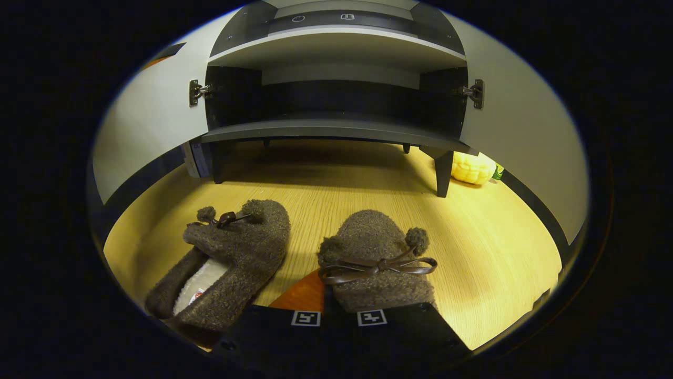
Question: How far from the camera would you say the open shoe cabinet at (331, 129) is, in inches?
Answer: Looking through the camera, the open shoe cabinet at (331, 129) is about 8.4in away.

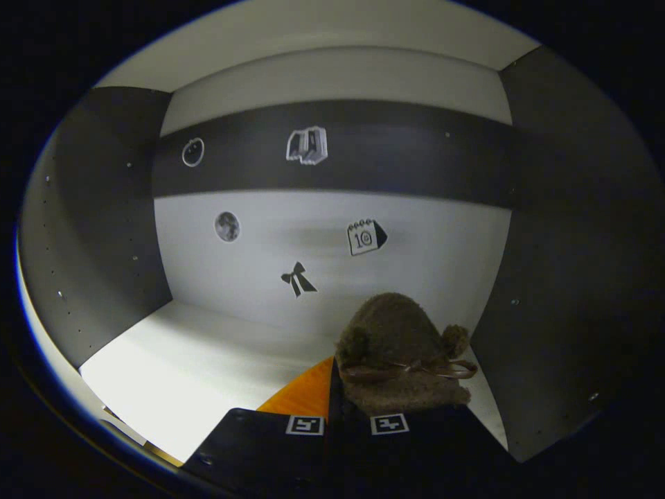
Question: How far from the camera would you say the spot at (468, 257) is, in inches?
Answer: Looking through the camera, the spot at (468, 257) is about 8.4in away.

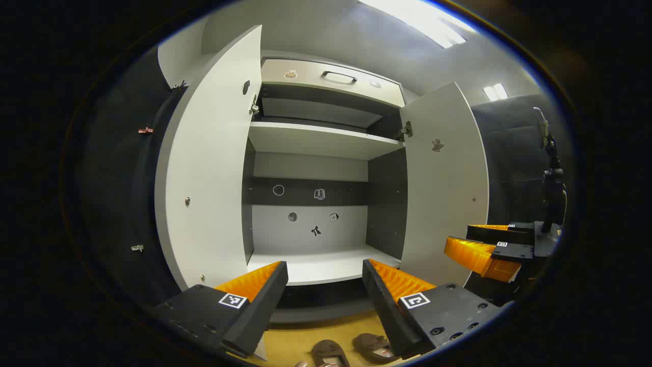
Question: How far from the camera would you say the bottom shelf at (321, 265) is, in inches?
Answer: Looking through the camera, the bottom shelf at (321, 265) is about 18.3in away.

